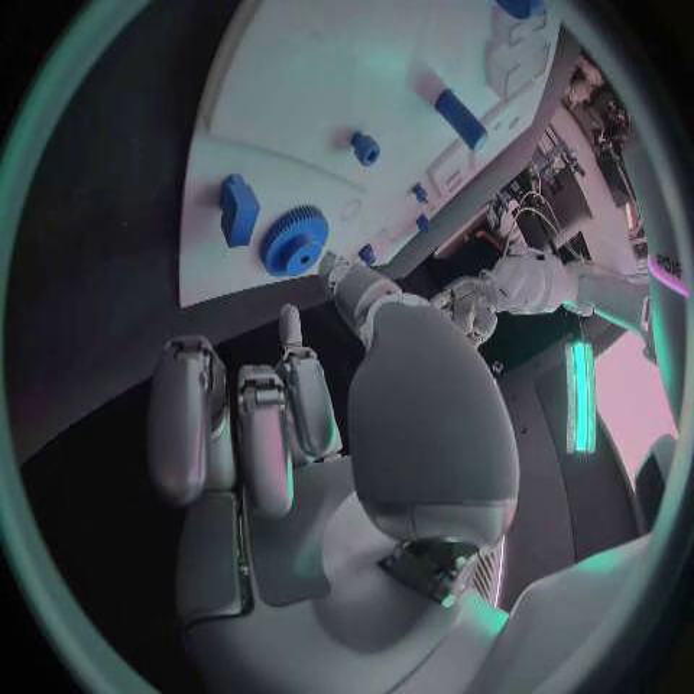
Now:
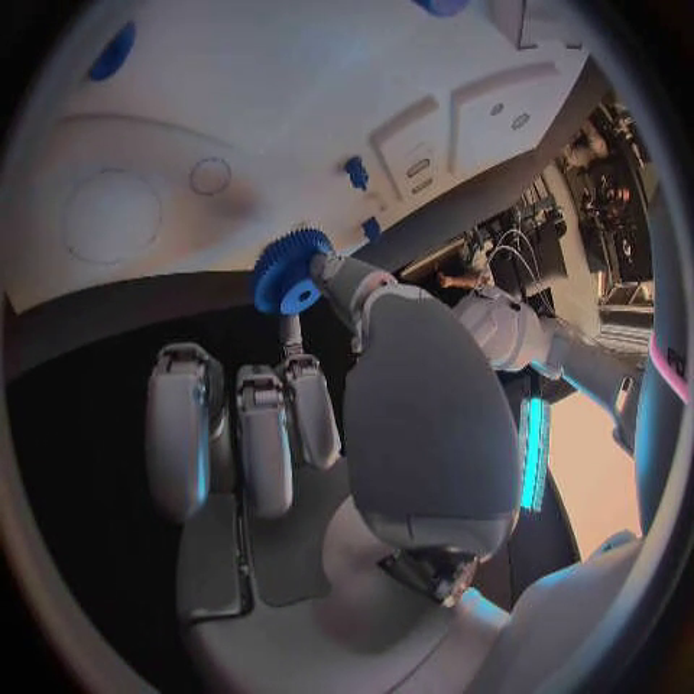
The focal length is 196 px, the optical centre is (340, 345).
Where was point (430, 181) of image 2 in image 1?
[460, 180]
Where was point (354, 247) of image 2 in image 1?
[409, 238]
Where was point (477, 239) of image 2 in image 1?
[501, 202]
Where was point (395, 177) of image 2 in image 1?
[439, 186]
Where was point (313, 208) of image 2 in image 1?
[391, 218]
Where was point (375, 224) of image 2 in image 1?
[424, 219]
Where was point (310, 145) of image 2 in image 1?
[399, 184]
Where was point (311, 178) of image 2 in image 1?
[395, 201]
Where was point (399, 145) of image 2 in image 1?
[443, 170]
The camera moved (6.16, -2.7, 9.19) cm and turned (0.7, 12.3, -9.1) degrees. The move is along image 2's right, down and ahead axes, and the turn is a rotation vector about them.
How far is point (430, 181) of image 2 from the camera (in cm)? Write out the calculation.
Match in image 1: (460, 180)
Lens distortion: too large to triangulate
Depth ~ 17.6 cm
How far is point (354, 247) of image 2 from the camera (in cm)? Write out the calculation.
Match in image 1: (409, 238)
Lens distortion: too large to triangulate
Depth ~ 29.8 cm
